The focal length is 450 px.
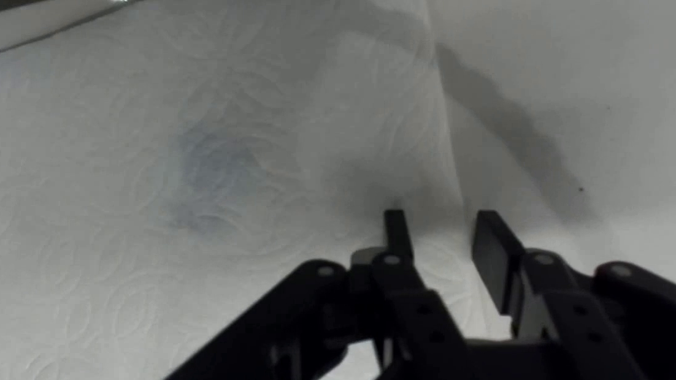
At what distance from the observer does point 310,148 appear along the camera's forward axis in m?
0.180

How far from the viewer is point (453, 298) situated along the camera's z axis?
17.4 centimetres

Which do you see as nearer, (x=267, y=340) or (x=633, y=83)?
(x=267, y=340)

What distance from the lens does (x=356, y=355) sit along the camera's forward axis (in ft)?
0.601

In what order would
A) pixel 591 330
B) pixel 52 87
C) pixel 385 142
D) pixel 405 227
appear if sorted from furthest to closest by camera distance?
pixel 52 87
pixel 385 142
pixel 405 227
pixel 591 330

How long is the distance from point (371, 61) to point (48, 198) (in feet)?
0.500

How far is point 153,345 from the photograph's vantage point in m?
0.200

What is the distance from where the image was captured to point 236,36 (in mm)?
182

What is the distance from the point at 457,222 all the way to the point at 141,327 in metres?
0.143

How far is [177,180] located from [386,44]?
102 mm

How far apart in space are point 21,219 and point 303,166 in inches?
5.17

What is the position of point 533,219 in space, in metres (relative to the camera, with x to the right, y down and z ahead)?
(0.074, 0.011, 0.167)

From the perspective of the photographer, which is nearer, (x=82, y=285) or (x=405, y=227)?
(x=405, y=227)

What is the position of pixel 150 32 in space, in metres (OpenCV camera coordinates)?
(-0.076, -0.065, 0.188)

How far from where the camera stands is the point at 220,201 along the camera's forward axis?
189mm

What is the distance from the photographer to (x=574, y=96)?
16.0 cm

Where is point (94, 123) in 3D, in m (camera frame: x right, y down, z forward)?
(-0.103, -0.028, 0.196)

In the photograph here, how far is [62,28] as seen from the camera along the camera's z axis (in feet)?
0.643

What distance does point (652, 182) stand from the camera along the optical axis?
158mm

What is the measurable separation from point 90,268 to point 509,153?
183 millimetres

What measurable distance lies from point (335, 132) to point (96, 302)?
0.430ft

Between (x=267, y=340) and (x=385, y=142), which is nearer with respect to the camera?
(x=267, y=340)

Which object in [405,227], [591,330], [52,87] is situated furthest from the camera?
[52,87]
